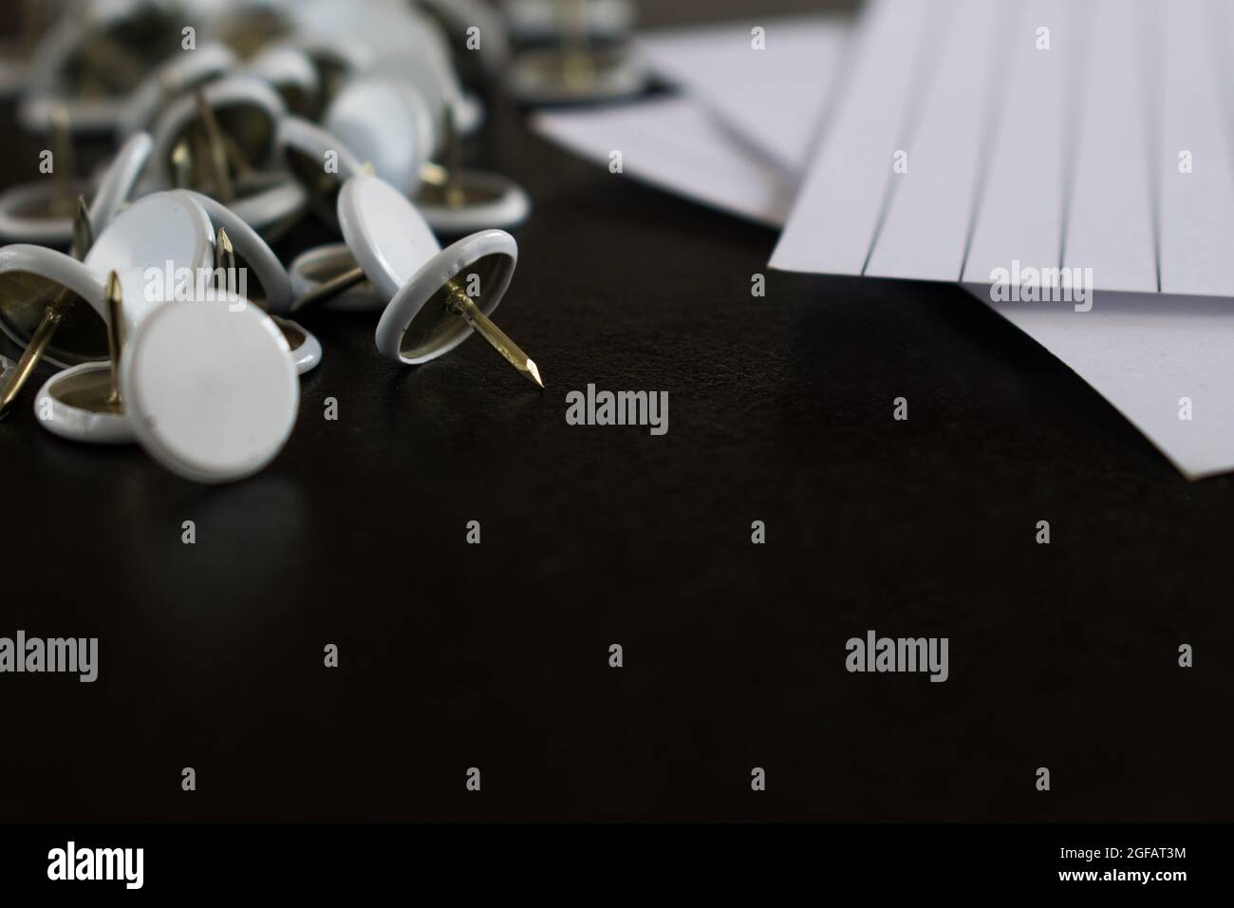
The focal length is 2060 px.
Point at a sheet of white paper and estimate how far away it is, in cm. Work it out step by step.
Pixel: (675, 155)
Edge pixels: (539, 113), (791, 197)
Span in the image = √((791 − 539)² + (197 − 113)²) = 266 px
True span ≈ 2.2 cm
Depth = focal length × true span / span in the image = 2060 × 2.2 / 266 = 17.0 cm
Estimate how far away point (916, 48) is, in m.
0.189
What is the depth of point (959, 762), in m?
0.099
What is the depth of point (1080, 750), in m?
0.099
